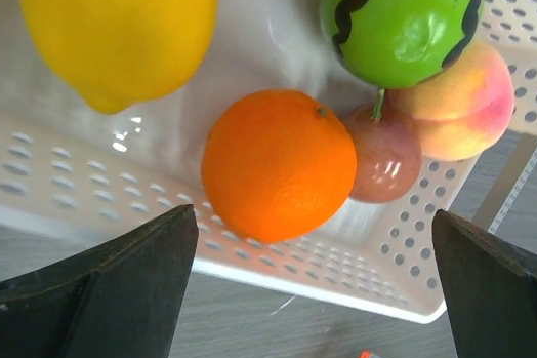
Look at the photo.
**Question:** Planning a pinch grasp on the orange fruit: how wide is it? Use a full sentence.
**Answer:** A grasp on the orange fruit requires a jaw opening of about 2.9 inches.

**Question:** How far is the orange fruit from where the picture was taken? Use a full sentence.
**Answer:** The camera is separated from the orange fruit by 6.9 inches.

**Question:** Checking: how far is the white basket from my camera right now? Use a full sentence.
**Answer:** Looking through the camera, the white basket is about 5.8 inches away.

